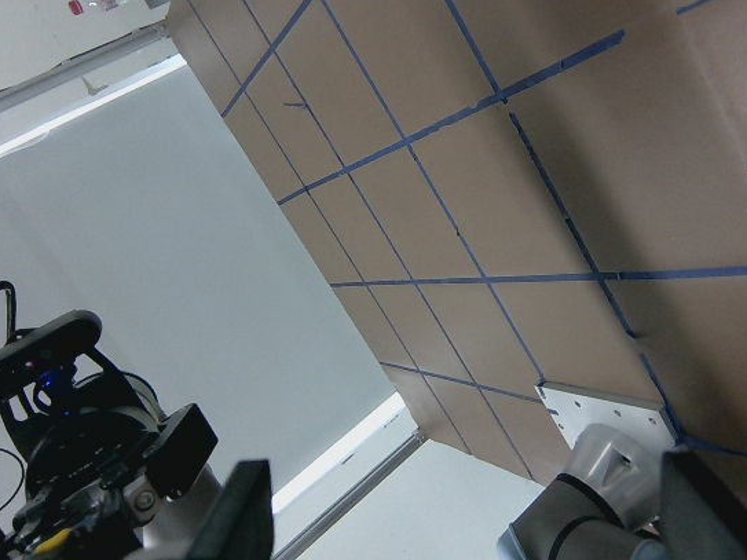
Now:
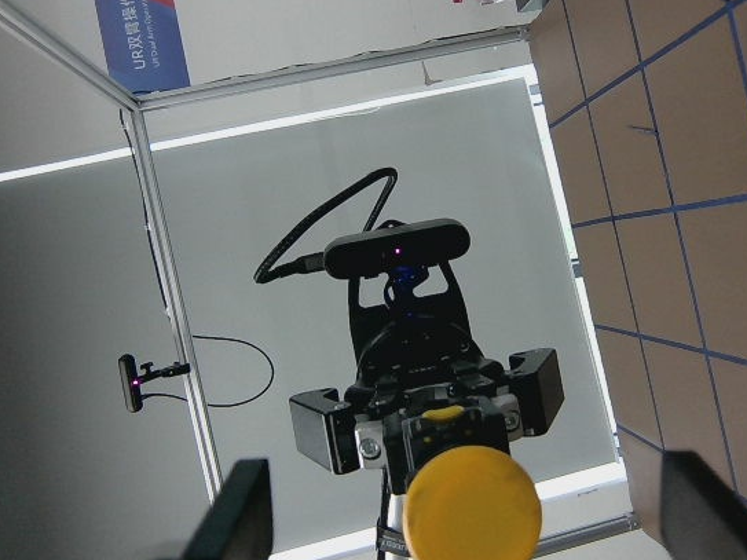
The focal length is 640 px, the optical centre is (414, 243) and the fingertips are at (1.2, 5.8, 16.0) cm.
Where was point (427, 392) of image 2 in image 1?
[81, 496]
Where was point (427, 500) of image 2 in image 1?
out of view
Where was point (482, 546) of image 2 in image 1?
out of view
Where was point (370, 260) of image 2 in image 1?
[7, 381]
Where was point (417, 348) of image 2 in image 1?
[76, 448]
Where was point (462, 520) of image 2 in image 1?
out of view
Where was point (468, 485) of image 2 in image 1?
out of view
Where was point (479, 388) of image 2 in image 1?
[114, 482]
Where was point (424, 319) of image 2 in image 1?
[81, 416]
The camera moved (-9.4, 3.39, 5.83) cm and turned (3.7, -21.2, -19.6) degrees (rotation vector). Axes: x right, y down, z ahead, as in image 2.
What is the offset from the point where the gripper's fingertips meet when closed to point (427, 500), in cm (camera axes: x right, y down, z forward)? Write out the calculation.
Same point in image 1: out of view, so can't triangulate
Depth by eye: about 17.8 cm
Right of the camera = (x - centre x) * depth / focal length = (427 - 414) * 17.8 / 640 = 0.4 cm
Down from the camera = (y - centre y) * depth / focal length = (500 - 243) * 17.8 / 640 = 7.1 cm
Offset = (right, down, depth) - fingertips = (0.4, 7.1, 17.8) - (1.2, 5.8, 16.0) = (-0.8, 1.3, 1.8) cm
Is that point where the fingertips would close? no
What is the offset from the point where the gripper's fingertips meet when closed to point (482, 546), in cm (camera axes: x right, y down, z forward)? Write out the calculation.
Same point in image 1: out of view, so can't triangulate
Depth by eye: about 17.9 cm
Right of the camera = (x - centre x) * depth / focal length = (482 - 414) * 17.9 / 640 = 1.9 cm
Down from the camera = (y - centre y) * depth / focal length = (546 - 243) * 17.9 / 640 = 8.5 cm
Offset = (right, down, depth) - fingertips = (1.9, 8.5, 17.9) - (1.2, 5.8, 16.0) = (0.7, 2.7, 1.9) cm
Is that point where the fingertips would close? no
